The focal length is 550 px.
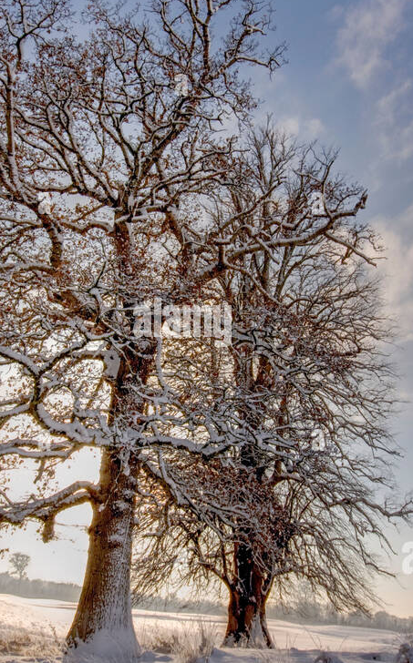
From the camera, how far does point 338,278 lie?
13642mm

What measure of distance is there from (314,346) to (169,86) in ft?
19.3

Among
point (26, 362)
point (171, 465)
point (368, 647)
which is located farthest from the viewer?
point (368, 647)

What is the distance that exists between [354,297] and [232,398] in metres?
6.00

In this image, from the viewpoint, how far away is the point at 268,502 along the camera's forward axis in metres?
9.89

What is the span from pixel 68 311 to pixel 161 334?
1.88 metres

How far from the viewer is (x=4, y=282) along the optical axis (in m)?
9.04

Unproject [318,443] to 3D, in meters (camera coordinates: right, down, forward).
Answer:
(2.15, 2.17, 10.60)

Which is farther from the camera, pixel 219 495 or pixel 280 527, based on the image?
pixel 280 527

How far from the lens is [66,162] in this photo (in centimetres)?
1069

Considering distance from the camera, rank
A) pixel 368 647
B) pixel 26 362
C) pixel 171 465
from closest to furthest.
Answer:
pixel 26 362 → pixel 171 465 → pixel 368 647

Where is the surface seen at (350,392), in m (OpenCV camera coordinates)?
(3.22, 1.40, 12.49)

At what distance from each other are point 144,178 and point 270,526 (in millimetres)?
7250

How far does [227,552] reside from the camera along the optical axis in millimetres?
12759

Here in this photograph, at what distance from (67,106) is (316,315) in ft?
22.9

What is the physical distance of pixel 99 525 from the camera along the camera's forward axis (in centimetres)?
931

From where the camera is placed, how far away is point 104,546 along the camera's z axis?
908 centimetres

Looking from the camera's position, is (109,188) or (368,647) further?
(368,647)

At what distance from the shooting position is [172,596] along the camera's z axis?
1263 centimetres

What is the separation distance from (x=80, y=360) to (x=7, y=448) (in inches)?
74.1

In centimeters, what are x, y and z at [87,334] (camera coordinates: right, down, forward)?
(-186, 6, 853)

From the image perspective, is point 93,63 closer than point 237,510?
No

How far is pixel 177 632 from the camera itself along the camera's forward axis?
977 cm
